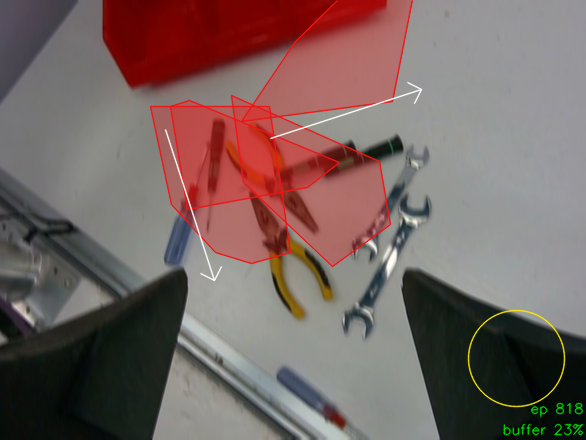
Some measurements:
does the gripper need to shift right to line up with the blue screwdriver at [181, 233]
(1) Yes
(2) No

(2) No

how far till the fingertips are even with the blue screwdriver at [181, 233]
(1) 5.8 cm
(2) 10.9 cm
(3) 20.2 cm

(3) 20.2 cm

